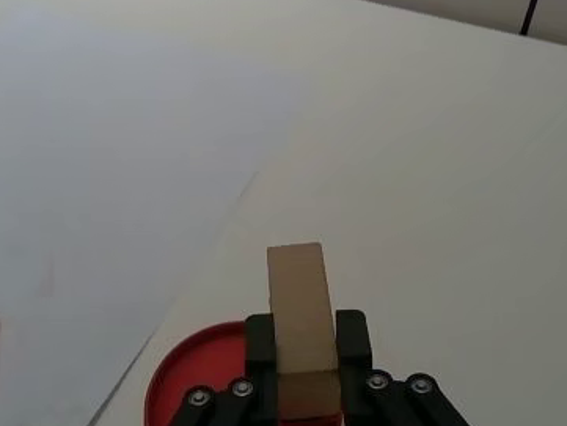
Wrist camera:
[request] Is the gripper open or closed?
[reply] It is closed on an object held between its fingers.
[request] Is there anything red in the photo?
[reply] Yes, a rounded red object is at the bottom.
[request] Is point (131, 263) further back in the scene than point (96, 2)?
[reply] No
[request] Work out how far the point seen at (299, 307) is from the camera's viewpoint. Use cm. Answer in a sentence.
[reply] That's 17.2 cm.
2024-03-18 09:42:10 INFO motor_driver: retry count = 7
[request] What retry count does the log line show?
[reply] 7 retries
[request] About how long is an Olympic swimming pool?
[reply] 50 metres
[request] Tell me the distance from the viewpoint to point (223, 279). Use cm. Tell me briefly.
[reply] Somewhere near 25.8 cm.
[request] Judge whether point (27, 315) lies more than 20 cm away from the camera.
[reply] Yes
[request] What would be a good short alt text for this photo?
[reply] Black gripper holding a tan block
